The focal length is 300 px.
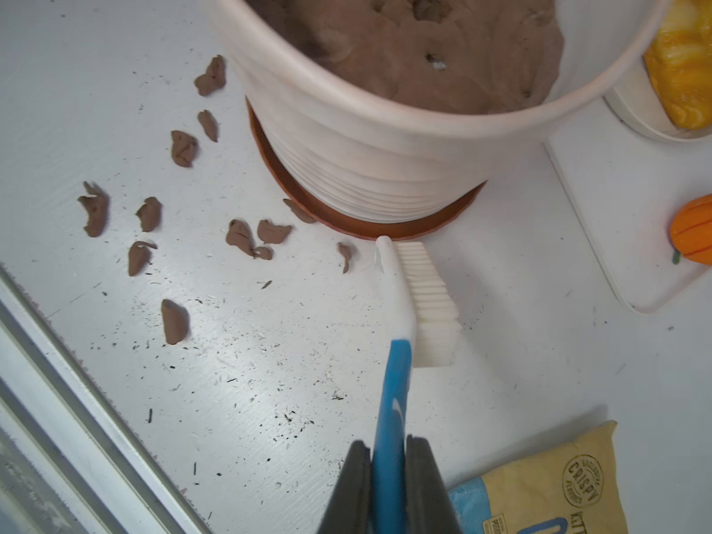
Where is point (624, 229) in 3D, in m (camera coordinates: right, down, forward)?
(0.284, -0.037, 0.311)

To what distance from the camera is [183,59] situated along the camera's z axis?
251mm

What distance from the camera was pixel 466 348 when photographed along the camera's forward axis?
0.278 metres

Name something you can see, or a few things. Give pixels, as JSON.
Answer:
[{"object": "white-bristled brush", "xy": [428, 301]}]

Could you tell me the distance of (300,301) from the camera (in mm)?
257

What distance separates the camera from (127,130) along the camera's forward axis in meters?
0.242

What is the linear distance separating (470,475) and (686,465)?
26.5 centimetres

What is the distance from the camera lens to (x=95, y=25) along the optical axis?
242mm

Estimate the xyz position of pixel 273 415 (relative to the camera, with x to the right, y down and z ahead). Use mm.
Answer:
(-69, 117, 249)

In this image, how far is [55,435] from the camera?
0.740ft

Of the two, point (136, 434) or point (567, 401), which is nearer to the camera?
point (136, 434)

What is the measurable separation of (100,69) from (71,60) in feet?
0.065

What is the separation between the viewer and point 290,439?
25.0 centimetres

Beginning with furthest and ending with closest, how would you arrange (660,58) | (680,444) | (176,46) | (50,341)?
(680,444) > (660,58) > (176,46) > (50,341)

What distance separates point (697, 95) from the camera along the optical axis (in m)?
0.290

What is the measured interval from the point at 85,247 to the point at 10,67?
132 millimetres

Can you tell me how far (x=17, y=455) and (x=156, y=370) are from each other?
0.344 feet

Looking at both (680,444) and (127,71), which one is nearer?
(127,71)
